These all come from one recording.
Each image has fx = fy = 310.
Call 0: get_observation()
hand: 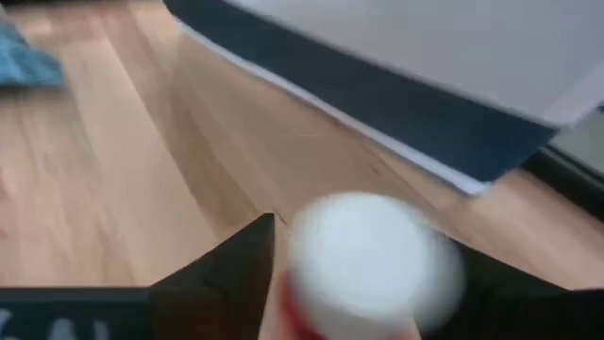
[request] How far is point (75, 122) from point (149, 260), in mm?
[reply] 140mm
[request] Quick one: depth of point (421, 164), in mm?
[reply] 227mm
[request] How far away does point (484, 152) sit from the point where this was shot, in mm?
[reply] 175mm
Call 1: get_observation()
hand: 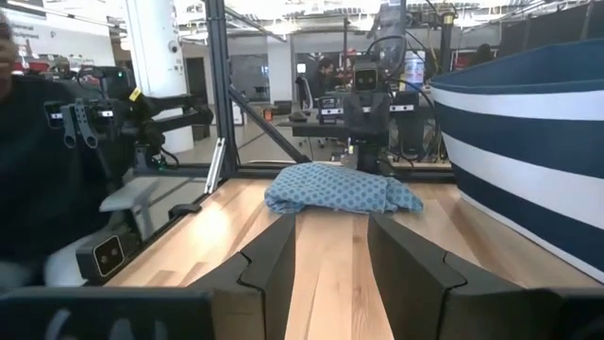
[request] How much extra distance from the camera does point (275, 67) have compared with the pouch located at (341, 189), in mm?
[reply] 3706mm
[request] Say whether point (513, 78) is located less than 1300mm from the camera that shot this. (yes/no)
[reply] Yes
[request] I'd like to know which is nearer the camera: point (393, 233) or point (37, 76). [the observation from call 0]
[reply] Point (393, 233)
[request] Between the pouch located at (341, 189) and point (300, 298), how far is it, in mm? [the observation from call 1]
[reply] 259mm
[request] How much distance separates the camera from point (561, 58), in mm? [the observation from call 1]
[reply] 570mm
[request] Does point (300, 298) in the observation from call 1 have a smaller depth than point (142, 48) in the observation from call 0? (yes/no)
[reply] No
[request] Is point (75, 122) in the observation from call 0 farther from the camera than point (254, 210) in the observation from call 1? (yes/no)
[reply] No
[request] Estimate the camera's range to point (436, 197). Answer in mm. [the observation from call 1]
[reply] 649mm
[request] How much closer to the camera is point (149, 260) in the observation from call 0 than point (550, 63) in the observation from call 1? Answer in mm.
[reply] 424mm
